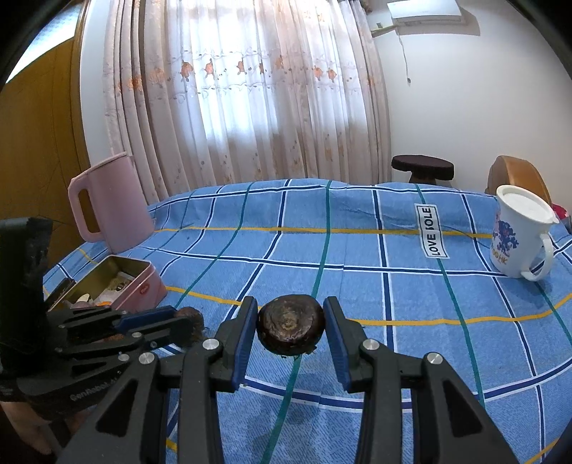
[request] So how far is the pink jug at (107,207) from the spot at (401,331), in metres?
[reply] 0.558 m
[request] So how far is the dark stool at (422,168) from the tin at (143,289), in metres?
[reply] 1.968 m
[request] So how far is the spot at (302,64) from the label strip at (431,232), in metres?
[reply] 1.529 m
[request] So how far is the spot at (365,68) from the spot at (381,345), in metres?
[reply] 2.365 m
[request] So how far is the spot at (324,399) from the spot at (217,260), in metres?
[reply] 0.242 m
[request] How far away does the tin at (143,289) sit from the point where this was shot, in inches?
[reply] 8.7 in
